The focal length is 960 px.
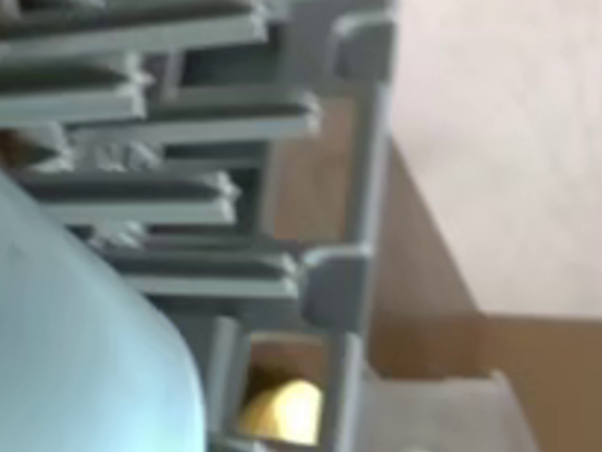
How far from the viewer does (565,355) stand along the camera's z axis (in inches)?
48.19

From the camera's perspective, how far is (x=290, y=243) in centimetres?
34.0

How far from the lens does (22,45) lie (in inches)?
10.74

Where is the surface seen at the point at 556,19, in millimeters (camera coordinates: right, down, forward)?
(152, -128, 647)

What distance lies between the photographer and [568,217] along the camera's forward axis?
0.947 meters

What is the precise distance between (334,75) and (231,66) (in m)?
0.044

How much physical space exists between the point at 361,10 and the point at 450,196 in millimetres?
564

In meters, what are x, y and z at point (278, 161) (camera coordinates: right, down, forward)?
(-0.009, -0.024, 0.357)

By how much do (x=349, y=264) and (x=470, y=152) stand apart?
0.518 meters

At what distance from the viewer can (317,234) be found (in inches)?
13.65

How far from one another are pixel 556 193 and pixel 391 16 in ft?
1.829

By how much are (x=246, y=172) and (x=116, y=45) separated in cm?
10.0

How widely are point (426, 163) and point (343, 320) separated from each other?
54.7 cm

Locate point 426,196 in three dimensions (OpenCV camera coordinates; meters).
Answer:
(0.108, -0.027, 0.932)

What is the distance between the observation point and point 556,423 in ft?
3.932

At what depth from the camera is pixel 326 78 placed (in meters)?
0.367

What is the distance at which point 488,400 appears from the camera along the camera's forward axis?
67.2 centimetres

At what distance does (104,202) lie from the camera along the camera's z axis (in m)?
0.252
